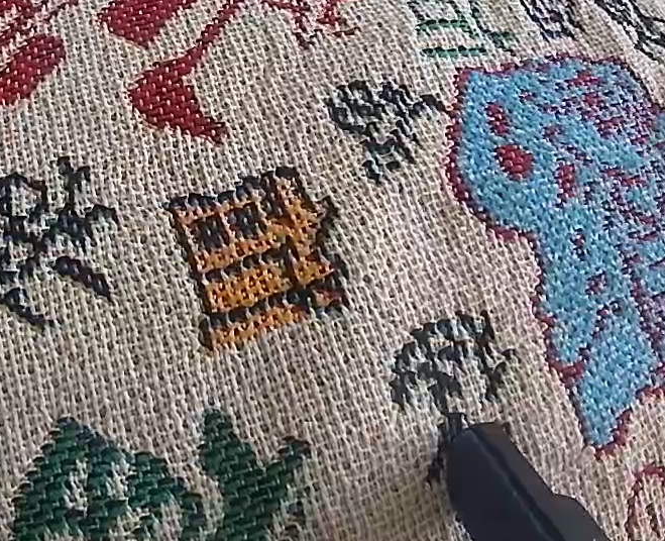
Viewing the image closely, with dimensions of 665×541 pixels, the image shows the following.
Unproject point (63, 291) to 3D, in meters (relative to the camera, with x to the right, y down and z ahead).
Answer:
(-0.052, 0.004, 0.113)

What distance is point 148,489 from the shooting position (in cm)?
10.3

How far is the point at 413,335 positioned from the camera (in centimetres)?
12.4

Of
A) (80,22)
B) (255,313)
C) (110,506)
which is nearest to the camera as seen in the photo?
(110,506)

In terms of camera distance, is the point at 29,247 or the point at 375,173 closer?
the point at 29,247

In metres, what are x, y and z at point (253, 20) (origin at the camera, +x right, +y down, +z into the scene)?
(-0.018, -0.064, 0.150)

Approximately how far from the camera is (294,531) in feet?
0.34

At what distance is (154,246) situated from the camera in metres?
0.12

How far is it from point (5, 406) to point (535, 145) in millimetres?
134

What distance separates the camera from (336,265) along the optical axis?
125 mm

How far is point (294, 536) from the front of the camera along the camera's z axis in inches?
4.12

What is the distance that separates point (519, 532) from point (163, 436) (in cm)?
6.4

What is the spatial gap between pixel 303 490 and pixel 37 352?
0.184 feet

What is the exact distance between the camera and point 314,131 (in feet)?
0.46

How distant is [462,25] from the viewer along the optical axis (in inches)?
6.42

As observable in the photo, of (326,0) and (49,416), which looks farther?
(326,0)

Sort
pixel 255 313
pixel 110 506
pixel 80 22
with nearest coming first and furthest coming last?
1. pixel 110 506
2. pixel 255 313
3. pixel 80 22

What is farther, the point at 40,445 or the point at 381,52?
the point at 381,52

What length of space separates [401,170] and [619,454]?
8.1 centimetres

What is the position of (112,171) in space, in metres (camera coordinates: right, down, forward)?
(-0.046, -0.021, 0.125)

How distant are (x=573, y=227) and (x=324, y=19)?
8.2 centimetres

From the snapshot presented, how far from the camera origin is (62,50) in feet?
0.45
